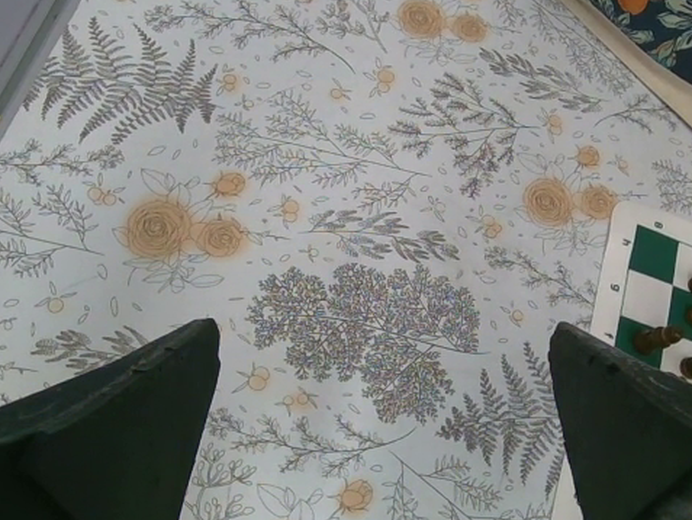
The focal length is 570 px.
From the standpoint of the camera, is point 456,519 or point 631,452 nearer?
point 631,452

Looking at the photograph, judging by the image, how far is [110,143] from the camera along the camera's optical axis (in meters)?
0.400

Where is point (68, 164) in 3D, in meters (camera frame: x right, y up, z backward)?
(-0.186, 0.064, -0.393)

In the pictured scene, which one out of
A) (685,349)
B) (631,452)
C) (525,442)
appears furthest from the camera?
(685,349)

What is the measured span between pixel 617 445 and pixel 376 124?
1.158 feet

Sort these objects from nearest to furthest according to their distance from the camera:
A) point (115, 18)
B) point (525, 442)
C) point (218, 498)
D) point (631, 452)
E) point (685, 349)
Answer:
point (631, 452) < point (218, 498) < point (525, 442) < point (685, 349) < point (115, 18)

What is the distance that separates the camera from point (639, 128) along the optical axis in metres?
0.445

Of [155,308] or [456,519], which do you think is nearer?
[456,519]

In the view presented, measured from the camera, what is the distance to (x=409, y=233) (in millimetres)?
400

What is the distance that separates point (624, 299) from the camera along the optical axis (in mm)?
399

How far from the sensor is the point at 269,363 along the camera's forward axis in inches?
14.40

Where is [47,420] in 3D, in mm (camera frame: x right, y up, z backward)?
(-43, -23, -84)

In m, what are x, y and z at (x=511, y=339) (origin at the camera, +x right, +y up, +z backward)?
(0.114, -0.055, -0.384)

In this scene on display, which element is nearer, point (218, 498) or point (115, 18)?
point (218, 498)

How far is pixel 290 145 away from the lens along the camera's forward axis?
1.352 feet

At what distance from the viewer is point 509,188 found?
418 mm

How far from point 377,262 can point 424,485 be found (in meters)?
0.148

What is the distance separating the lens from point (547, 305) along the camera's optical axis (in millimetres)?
393

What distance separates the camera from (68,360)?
1.168ft

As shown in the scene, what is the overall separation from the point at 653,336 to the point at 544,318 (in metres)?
0.074

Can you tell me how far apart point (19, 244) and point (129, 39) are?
0.550 ft

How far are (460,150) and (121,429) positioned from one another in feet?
1.196

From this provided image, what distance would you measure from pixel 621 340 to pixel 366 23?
311 millimetres
